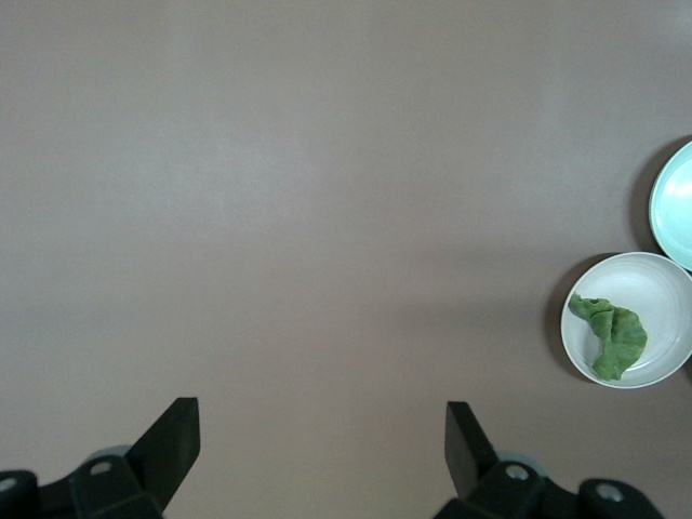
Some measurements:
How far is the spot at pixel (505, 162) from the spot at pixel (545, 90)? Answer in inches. 4.3
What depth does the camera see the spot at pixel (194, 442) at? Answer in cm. 14.8
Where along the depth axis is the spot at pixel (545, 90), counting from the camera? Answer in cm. 57.1
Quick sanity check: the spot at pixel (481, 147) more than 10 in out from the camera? Yes
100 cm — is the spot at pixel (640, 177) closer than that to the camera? Yes
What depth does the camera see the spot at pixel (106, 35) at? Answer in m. 0.573
